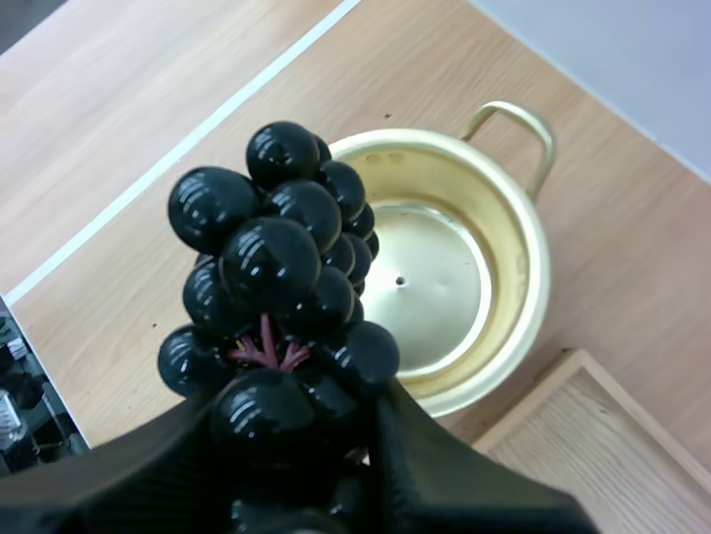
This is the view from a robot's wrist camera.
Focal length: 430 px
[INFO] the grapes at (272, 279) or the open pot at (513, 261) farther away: the open pot
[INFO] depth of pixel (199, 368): 11.0 cm
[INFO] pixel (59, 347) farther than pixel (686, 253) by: 5.4 cm
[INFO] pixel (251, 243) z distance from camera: 9.0 cm
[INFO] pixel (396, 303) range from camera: 30.1 cm
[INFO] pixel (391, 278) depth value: 30.7 cm
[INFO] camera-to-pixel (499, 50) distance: 33.8 cm
